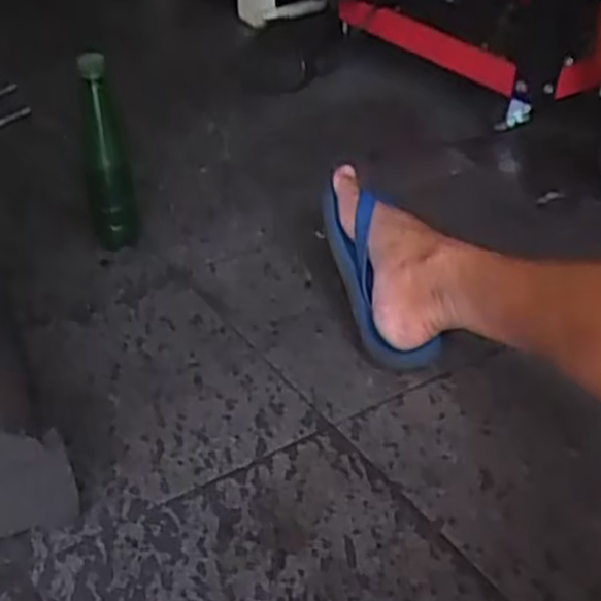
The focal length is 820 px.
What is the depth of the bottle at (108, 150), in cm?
94.3
